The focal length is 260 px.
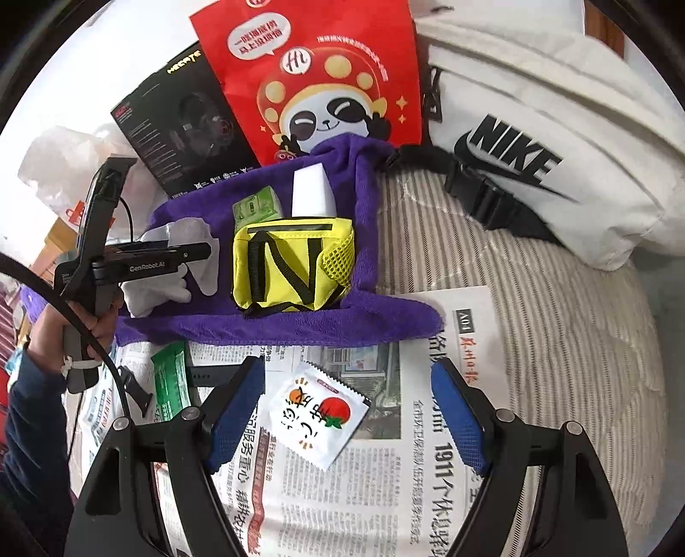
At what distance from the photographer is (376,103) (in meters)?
0.240

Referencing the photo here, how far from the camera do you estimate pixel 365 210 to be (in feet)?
0.738

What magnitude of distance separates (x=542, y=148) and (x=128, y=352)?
0.510 m

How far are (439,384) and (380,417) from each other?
82mm

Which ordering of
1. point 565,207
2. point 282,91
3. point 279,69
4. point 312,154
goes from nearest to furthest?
point 565,207 < point 279,69 < point 282,91 < point 312,154

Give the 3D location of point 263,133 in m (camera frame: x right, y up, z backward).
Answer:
(-0.111, 0.205, -0.285)

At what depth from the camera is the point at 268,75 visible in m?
0.214

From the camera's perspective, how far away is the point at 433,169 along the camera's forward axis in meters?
0.285

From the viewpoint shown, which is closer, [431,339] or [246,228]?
[431,339]

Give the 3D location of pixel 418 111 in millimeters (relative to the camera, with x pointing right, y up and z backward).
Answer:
(81, 207, -243)

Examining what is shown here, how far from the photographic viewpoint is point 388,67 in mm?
200

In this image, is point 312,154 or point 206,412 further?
point 312,154

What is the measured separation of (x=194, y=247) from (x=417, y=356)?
0.767ft

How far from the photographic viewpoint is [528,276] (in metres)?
0.196

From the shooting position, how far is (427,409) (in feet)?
0.539

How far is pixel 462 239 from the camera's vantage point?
0.230 metres

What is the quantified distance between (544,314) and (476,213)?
118 millimetres
